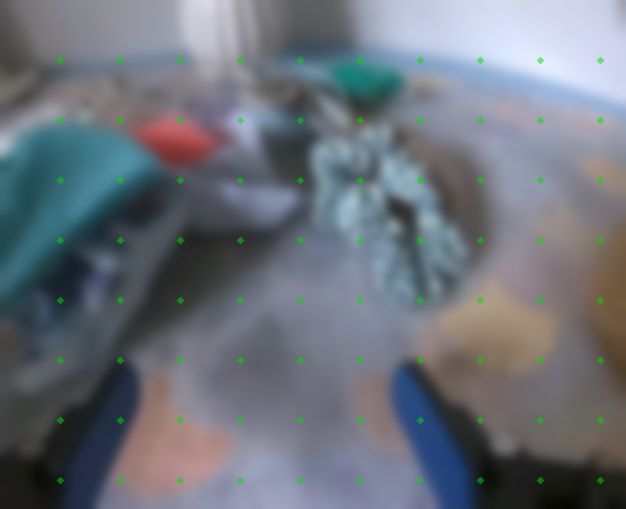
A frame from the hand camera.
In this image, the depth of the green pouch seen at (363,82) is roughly twenty-four centimetres.
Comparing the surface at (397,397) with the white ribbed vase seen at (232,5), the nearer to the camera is the surface at (397,397).
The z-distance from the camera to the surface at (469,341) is fifteen centimetres.
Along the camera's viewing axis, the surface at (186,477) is eleven centimetres out.
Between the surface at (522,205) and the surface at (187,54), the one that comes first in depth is the surface at (522,205).
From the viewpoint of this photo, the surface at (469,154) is twenty-three centimetres away.
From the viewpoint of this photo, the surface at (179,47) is thirty-nine centimetres away.
